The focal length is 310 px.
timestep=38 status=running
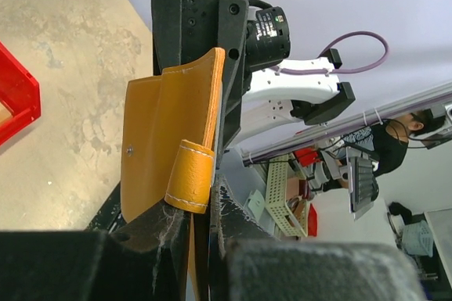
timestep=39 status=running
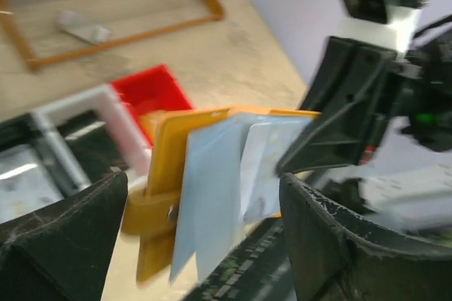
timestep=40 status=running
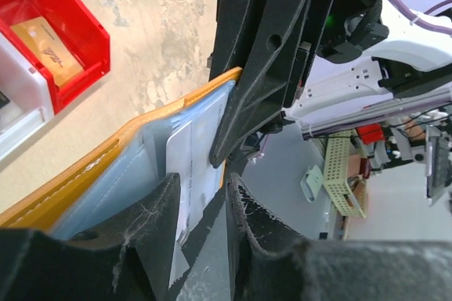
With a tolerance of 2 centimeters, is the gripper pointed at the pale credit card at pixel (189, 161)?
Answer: Yes
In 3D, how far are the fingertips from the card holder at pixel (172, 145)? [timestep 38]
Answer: 2.4 centimeters, roughly.
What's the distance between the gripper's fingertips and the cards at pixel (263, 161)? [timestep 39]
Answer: approx 9.0 centimeters
